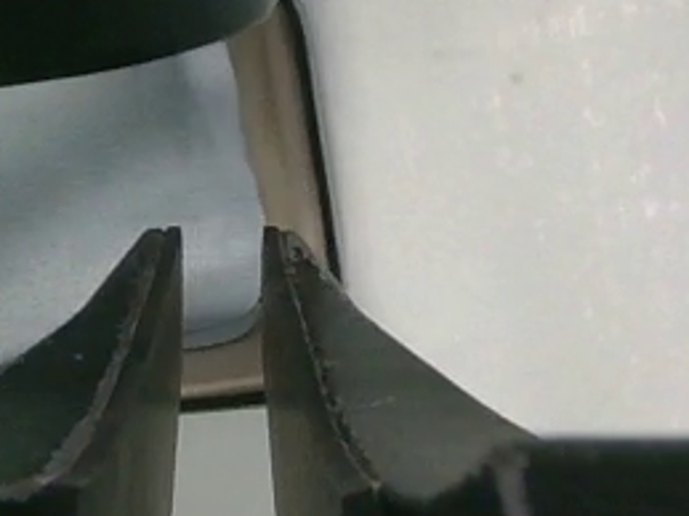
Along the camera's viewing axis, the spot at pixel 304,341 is 102 mm out.
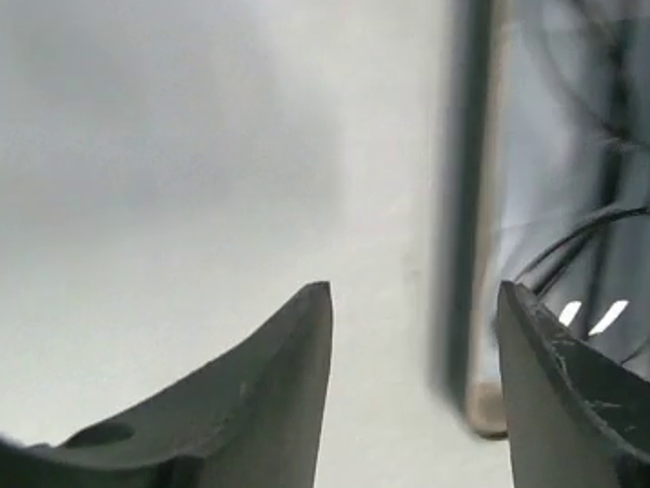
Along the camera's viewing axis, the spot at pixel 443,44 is 178 mm out.
